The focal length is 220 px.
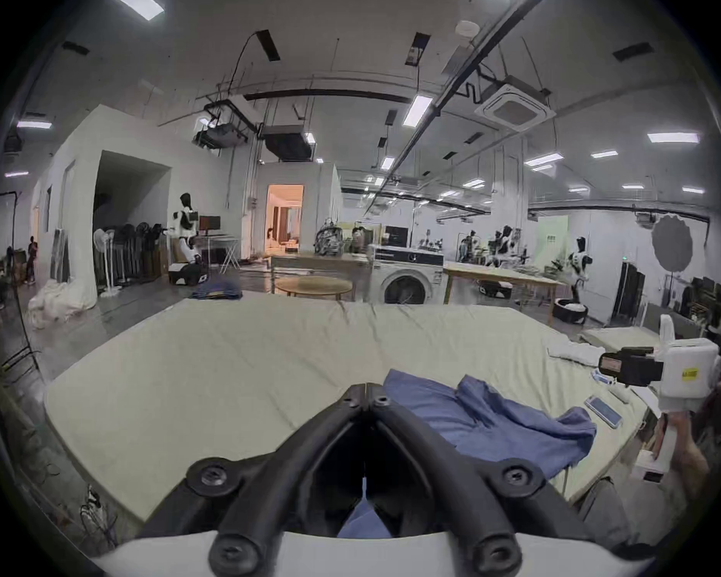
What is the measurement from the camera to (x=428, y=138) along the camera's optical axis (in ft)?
23.234

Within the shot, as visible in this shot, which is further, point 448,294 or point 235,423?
point 448,294

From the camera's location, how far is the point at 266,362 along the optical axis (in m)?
0.550

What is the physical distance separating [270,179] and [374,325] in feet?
22.026

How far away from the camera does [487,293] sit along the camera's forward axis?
13.536 ft

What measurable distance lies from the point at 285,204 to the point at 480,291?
20.619 feet

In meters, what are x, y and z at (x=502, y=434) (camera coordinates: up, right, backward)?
(-0.319, 0.310, -0.343)

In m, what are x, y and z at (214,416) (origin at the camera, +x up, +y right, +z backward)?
(-0.259, -0.298, -0.332)

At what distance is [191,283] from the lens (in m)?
2.946

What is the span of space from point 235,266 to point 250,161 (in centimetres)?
317.8

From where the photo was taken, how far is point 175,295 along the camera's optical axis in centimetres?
249.8

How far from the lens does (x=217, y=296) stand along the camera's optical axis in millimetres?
940

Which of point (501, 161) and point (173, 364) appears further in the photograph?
point (501, 161)

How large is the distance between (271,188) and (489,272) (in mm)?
6574

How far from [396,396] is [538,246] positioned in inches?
239.28

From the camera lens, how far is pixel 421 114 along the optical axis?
320.8 centimetres

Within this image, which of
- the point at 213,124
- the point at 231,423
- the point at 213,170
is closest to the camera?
the point at 231,423

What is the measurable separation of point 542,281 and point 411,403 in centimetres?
228.5

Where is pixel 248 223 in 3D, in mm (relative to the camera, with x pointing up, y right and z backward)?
(1920, -3283, -5748)

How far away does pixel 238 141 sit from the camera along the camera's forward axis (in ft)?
14.620

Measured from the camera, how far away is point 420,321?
0.980 meters

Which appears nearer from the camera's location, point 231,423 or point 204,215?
point 231,423

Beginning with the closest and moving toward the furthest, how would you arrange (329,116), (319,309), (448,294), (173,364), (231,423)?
(231,423) < (173,364) < (319,309) < (448,294) < (329,116)
